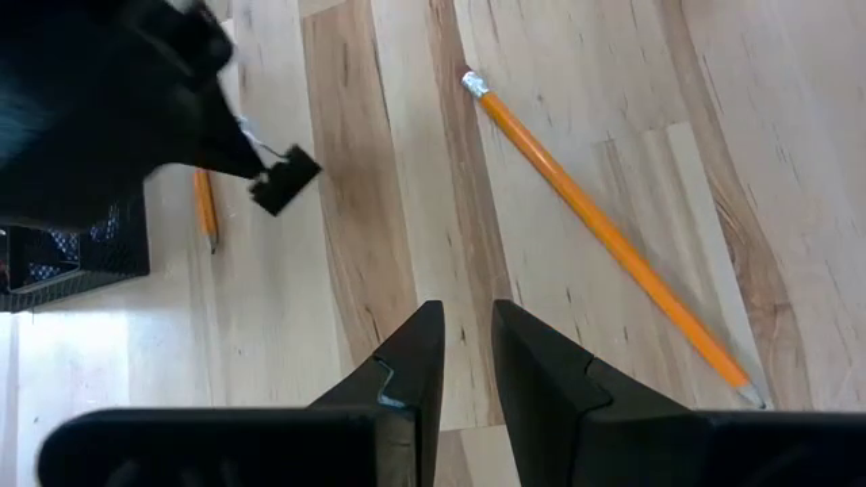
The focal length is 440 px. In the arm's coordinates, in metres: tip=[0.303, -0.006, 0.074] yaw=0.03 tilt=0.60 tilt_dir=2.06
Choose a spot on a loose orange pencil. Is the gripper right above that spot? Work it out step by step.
Loose orange pencil: pixel (610, 237)
Going straight down, the gripper lands at: (519, 324)
Error right in the image ≈ 0.040 m
Error up in the image ≈ 0.036 m
Image right, in the arm's axes = (cos(yaw), sin(yaw)) = (cos(0.03), sin(0.03)) = (1.000, 0.030)
Image up, in the arm's axes = (-sin(yaw), cos(yaw)) = (-0.030, 1.000)
Move = error right * image right + error up * image up = 0.040 * (1.000, 0.030) + 0.036 * (-0.030, 1.000) = (0.039, 0.037) m
Goal = tip + move = (0.303, -0.006) + (0.039, 0.037) = (0.342, 0.031) m
Distance to move = sqrt(0.039^2 + 0.037^2) = 0.054 m
Lined up (within 0.02 m)? 0.054 >= 0.02, so no
